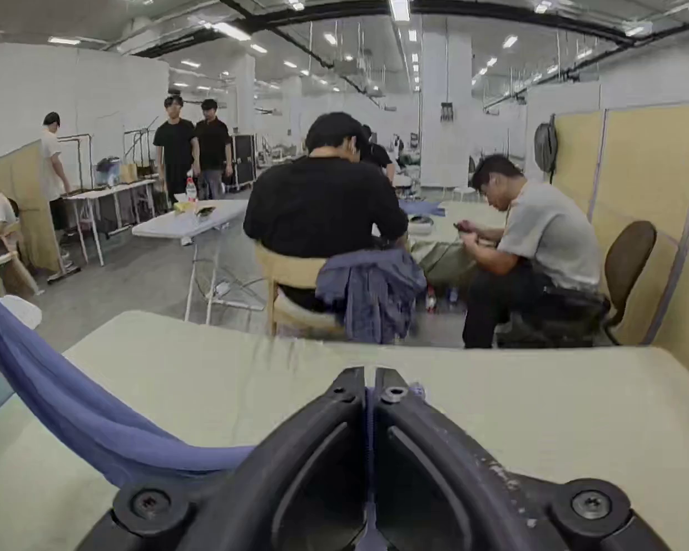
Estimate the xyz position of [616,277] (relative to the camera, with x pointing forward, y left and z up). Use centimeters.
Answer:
(97.2, -110.5, -4.6)

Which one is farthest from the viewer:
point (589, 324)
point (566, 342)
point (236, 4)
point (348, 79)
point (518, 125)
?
point (348, 79)

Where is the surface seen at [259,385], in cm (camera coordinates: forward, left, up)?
(76.9, 22.0, -28.3)

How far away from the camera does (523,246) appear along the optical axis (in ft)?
3.475

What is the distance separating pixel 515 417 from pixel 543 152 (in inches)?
101.80

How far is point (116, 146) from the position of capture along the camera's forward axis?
3.889 metres

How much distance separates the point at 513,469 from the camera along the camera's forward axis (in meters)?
0.486

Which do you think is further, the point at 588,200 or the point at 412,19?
the point at 412,19

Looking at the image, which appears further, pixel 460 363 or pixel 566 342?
pixel 566 342

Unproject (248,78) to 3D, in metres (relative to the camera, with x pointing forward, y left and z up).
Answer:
(6.092, 2.335, 4.421)

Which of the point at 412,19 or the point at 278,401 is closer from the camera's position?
the point at 278,401

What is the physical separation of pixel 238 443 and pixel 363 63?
291.40 inches

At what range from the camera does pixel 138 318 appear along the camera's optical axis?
3.390ft

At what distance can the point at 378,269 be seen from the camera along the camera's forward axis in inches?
37.22

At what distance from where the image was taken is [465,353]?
0.840m

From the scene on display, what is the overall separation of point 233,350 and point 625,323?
182.8 centimetres

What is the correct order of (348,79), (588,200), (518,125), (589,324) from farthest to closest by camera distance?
(348,79) > (518,125) > (588,200) > (589,324)

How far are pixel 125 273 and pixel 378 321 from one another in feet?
9.310

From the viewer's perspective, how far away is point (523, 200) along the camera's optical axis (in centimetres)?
105.8

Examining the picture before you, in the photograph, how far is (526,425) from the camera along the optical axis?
578 millimetres

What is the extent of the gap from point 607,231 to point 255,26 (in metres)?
6.620

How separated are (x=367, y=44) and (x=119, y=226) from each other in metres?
6.067

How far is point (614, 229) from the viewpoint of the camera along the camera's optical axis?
4.633ft
